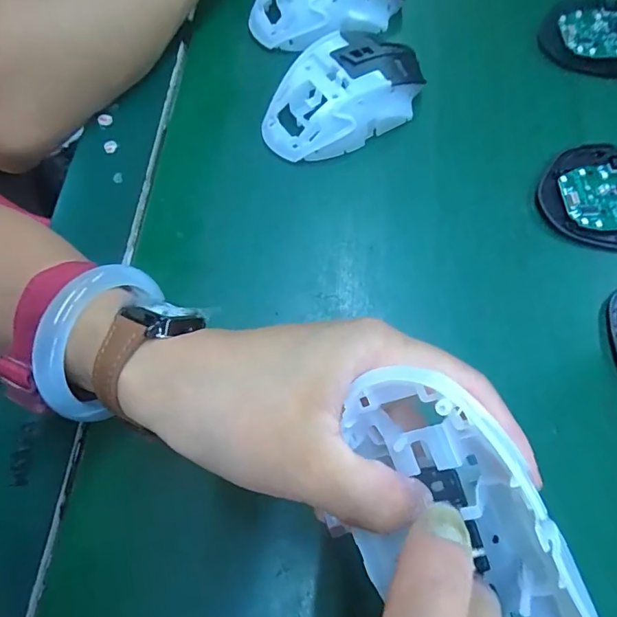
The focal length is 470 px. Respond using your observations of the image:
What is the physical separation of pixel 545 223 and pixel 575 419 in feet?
0.390

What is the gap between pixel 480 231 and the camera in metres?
0.288

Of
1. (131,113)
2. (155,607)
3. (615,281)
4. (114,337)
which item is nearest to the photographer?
(114,337)

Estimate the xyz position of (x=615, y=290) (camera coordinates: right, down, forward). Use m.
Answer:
(0.180, -0.010, 0.274)

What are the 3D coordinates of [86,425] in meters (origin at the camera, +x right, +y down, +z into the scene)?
(-0.119, 0.063, 0.251)

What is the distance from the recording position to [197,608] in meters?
0.247

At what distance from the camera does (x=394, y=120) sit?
312mm

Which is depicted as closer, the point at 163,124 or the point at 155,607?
the point at 155,607

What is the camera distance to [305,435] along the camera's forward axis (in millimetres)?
146

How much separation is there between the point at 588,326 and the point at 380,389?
0.576 feet

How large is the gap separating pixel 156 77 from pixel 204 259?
0.481 ft

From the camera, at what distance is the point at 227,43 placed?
0.346m

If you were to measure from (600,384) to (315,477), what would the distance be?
0.194m

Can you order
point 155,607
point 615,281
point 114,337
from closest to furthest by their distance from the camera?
point 114,337
point 155,607
point 615,281

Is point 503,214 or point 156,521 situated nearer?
point 156,521

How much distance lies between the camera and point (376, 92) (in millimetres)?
291

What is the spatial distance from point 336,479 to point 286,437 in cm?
2.0

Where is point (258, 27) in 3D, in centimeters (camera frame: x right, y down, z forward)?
(-3.6, -20.5, 34.1)

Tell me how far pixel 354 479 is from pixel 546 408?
15.5cm

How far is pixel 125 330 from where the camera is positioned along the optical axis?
16.6cm

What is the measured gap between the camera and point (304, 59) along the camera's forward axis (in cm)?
29.6

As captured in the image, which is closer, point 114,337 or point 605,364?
point 114,337

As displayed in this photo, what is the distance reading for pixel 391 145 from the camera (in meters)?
0.309
